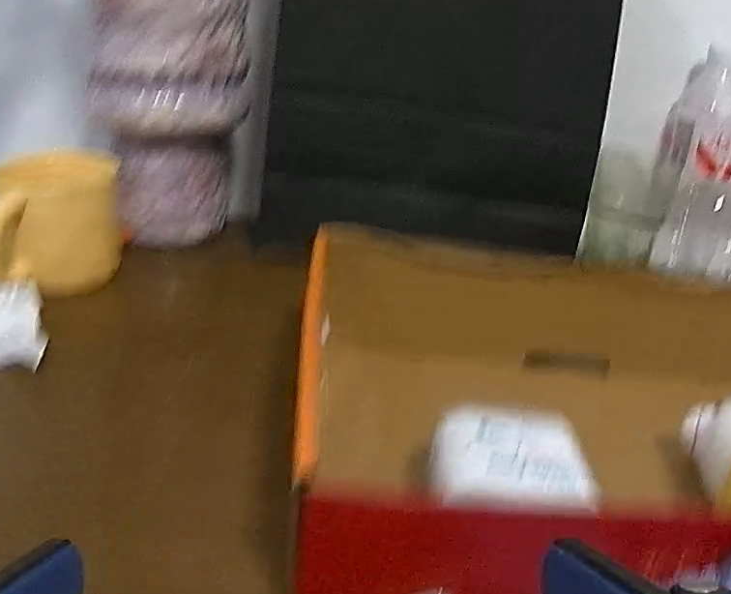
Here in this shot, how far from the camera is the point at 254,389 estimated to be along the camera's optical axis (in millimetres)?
386

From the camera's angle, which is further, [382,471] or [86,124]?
[86,124]

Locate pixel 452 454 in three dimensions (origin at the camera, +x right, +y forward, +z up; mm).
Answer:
(35, 281, -62)

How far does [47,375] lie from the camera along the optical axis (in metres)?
0.37

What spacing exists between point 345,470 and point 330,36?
12.86 inches

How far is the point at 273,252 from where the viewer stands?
0.56 meters

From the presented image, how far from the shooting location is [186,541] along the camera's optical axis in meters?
0.27

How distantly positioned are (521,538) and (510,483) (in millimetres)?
51

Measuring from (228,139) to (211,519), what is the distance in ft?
1.19

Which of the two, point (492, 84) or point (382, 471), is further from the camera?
point (492, 84)

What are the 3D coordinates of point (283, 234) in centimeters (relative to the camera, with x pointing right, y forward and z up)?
(-6.3, 56.0, 4.9)

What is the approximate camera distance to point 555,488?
26.2 cm

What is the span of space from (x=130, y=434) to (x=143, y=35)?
30.3 centimetres

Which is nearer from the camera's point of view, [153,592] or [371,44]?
[153,592]

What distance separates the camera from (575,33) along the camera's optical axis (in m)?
0.50

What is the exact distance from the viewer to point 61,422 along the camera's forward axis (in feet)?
1.10

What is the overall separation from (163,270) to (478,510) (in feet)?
1.23

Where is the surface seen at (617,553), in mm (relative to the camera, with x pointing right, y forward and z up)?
(85, 218, -83)

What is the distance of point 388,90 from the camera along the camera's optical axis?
52.5cm

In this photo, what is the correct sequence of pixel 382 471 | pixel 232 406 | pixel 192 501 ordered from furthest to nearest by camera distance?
pixel 232 406
pixel 382 471
pixel 192 501

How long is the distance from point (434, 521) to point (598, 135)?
407mm

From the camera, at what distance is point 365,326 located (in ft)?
1.42

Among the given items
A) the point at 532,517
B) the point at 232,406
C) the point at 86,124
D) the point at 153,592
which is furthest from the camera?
the point at 86,124
